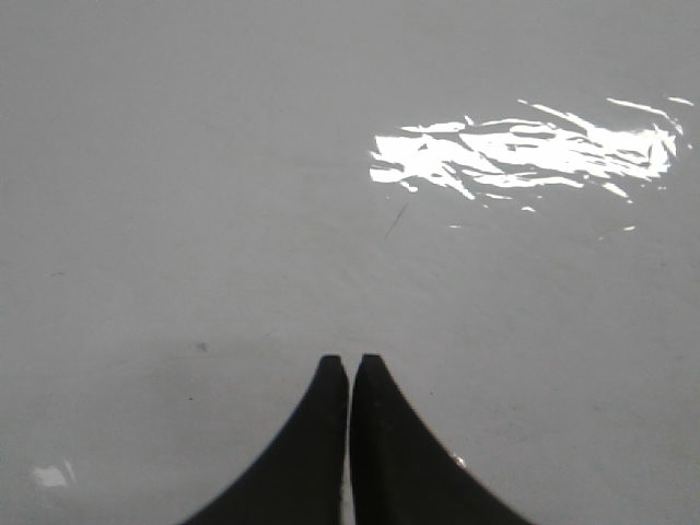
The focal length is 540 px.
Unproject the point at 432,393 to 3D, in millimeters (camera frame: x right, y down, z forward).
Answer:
(28, 53, 187)

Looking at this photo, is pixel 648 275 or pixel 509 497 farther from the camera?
pixel 648 275

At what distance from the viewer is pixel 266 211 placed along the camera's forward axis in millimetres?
212

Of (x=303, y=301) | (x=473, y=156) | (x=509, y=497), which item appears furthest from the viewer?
(x=473, y=156)

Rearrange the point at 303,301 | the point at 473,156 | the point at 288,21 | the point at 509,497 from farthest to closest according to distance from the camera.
the point at 288,21 → the point at 473,156 → the point at 303,301 → the point at 509,497

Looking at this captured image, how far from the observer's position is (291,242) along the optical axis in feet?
0.681

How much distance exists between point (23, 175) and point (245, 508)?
0.203m

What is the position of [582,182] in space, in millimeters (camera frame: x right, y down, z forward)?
(92, -23, 216)

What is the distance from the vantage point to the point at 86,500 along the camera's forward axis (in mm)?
179

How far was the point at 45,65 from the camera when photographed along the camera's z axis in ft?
0.782

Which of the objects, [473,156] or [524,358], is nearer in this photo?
[524,358]

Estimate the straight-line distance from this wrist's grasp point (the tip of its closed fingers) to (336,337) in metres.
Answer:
0.079

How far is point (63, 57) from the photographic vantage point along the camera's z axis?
0.788ft

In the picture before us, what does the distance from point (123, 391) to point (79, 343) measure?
0.079ft

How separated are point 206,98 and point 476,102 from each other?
0.115 metres

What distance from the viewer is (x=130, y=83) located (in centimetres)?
23.5

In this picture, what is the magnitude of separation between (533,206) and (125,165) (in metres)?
0.164

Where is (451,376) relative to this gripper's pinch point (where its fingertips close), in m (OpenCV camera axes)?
(0.036, 0.015, 0.073)

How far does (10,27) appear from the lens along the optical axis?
0.811 feet

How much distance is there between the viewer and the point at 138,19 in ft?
0.816

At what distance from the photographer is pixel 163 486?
0.585 feet

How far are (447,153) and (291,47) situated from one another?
0.282ft

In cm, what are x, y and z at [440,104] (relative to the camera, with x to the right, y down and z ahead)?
(3.8, -5.8, 23.0)

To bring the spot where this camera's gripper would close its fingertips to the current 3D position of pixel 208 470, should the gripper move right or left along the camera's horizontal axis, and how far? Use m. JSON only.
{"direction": "left", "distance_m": 0.047}

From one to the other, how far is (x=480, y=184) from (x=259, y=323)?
4.02 inches

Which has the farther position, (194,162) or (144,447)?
(194,162)

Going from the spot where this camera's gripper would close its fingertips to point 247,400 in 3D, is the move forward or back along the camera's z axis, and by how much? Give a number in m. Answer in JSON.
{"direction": "forward", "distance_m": 0.071}
